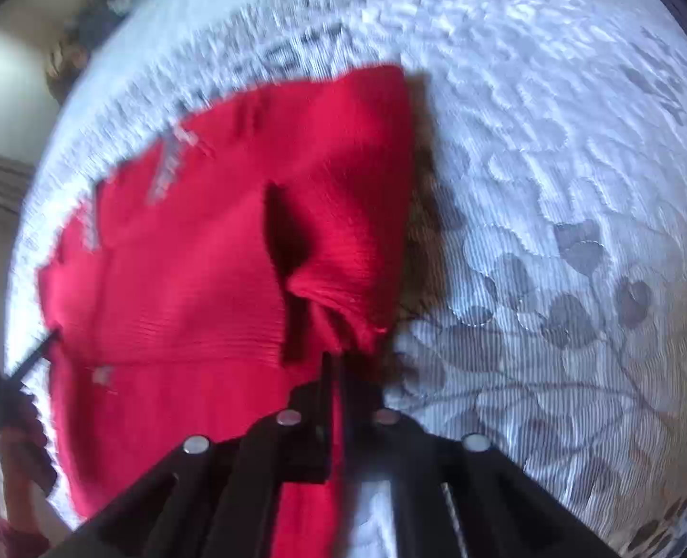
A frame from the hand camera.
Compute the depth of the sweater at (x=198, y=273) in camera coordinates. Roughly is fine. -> approximately 141 mm
